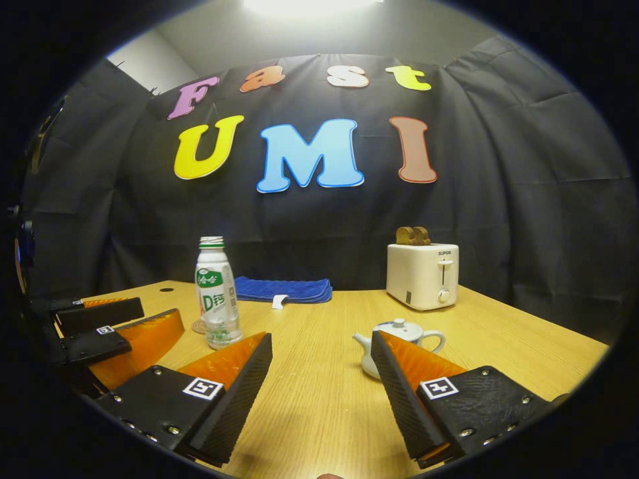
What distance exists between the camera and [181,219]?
0.675 m

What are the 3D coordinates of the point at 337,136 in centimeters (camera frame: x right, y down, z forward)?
(6.3, -41.5, 67.5)

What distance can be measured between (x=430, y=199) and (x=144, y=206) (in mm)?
1135

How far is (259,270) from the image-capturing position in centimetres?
69.5

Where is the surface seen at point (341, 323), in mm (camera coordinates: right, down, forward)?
(44, 191, 394)

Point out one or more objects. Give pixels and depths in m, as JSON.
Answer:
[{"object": "lidded teapot", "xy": [403, 330], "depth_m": 0.201}]

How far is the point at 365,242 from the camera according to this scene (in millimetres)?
662

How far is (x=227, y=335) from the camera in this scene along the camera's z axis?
26.0 cm

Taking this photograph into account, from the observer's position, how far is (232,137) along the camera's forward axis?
681mm

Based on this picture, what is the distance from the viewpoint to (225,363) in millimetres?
92

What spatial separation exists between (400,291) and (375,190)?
36.4 centimetres

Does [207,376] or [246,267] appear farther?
[246,267]

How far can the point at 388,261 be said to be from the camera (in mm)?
584

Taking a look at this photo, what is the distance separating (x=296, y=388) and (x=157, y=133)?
4.122 ft

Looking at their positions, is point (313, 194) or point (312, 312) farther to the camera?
point (313, 194)

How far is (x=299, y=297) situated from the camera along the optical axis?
0.549 metres

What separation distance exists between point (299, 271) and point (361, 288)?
0.705ft

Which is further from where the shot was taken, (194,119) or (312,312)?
(194,119)
